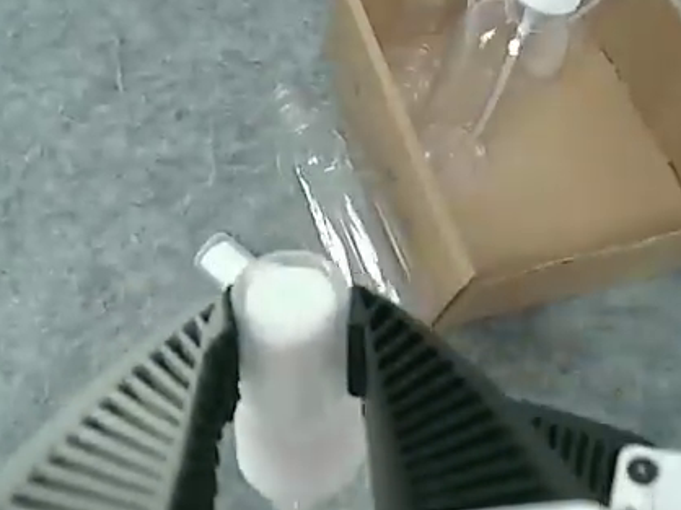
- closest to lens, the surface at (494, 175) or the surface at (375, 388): The surface at (375, 388).
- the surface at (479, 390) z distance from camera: 10 centimeters.
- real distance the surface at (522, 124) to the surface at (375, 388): 33 centimeters.
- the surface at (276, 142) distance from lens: 38 centimeters.
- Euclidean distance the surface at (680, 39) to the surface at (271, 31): 22 centimeters.
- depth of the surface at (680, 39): 39 centimeters.
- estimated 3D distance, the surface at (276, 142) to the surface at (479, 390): 30 centimeters.
